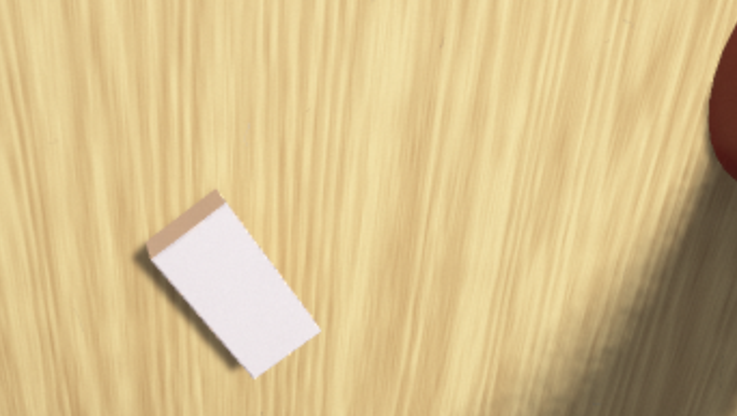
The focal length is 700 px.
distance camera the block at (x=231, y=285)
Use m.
0.213
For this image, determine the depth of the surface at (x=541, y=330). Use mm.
289
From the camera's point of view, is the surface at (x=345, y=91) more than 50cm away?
no
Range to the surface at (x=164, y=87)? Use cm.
20.4
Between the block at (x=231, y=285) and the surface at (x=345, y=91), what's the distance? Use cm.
6.9
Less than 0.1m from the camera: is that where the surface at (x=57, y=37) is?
no
